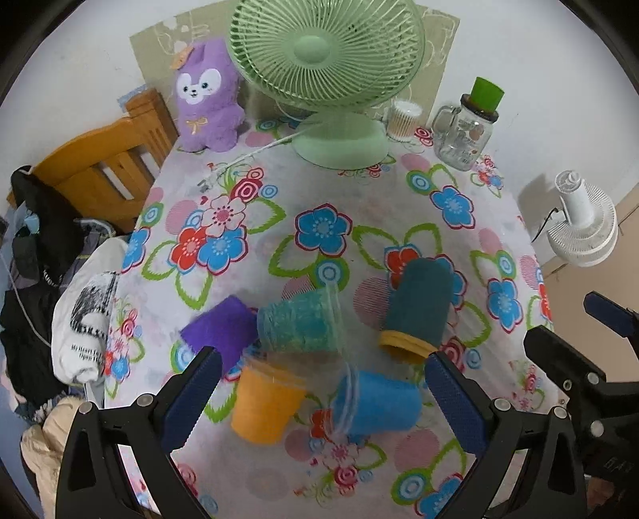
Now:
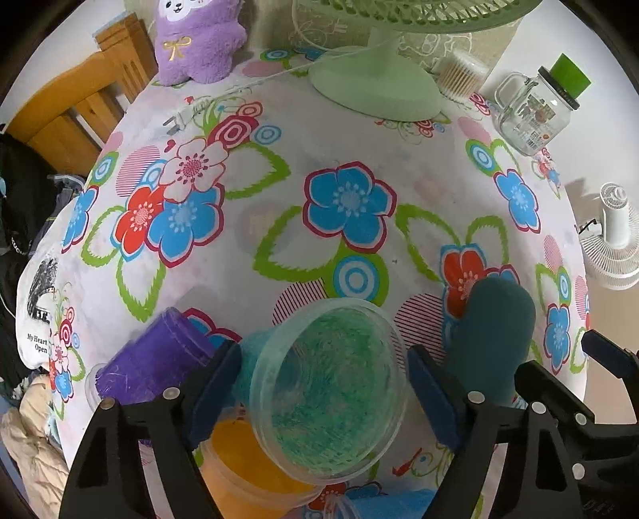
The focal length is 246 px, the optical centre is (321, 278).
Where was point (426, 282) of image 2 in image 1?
[374, 270]
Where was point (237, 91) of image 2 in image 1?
[244, 159]
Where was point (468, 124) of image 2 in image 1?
[410, 159]
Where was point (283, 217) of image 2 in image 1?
[284, 242]
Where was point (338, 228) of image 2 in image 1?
[317, 245]
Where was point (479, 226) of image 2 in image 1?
[414, 231]
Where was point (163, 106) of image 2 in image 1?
[191, 169]
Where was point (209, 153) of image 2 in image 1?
[233, 205]
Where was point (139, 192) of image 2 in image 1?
[186, 231]
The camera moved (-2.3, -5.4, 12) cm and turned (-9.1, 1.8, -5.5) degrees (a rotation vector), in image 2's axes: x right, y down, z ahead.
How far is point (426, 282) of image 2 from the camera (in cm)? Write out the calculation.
Same point in image 1: (374, 270)
Lens distortion: too large to triangulate
Depth by eye: about 18.1 cm
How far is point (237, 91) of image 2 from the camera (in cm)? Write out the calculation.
Same point in image 1: (244, 159)
Lens distortion: too large to triangulate
Depth by eye: about 21.8 cm
